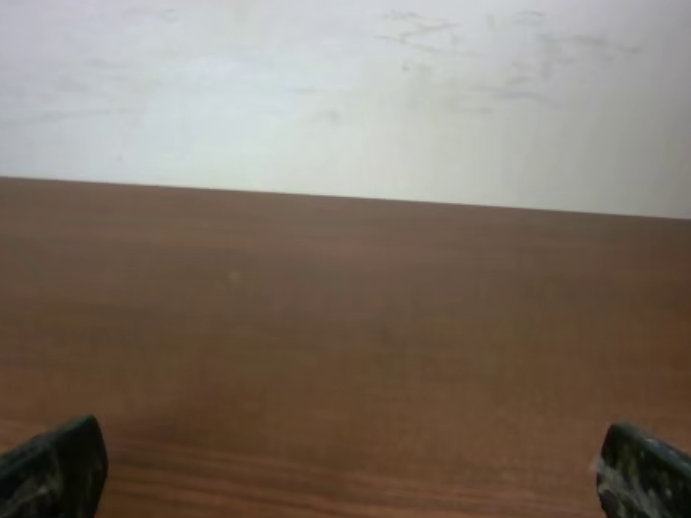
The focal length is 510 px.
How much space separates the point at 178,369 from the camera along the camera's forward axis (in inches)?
14.17

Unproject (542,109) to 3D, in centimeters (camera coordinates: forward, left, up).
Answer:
(55.4, -21.5, 16.4)

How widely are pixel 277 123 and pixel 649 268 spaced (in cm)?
42.5

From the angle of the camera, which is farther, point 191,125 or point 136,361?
point 191,125

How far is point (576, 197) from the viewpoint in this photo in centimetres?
59.7

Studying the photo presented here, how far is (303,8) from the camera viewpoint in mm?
534

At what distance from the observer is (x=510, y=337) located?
1.301ft

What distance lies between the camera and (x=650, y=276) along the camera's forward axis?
0.481 m

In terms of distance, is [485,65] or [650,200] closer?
[485,65]

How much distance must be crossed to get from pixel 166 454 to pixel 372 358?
0.496 ft

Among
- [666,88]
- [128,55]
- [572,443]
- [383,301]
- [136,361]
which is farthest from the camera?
[128,55]

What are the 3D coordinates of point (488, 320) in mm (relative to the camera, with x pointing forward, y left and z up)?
(415, -117, -50)

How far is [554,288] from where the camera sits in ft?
1.512

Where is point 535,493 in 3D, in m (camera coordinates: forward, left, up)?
(0.276, -0.105, -0.129)

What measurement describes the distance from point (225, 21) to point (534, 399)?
478 mm

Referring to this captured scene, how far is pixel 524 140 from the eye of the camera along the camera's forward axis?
1.878ft

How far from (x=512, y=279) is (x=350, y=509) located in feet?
0.922

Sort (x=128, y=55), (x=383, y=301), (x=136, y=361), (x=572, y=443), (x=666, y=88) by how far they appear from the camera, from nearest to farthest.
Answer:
(x=572, y=443) → (x=136, y=361) → (x=383, y=301) → (x=666, y=88) → (x=128, y=55)

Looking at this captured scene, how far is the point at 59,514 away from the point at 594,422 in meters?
0.322

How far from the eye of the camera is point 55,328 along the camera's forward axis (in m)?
0.398

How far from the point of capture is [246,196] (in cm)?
62.7

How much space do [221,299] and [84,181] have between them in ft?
1.130
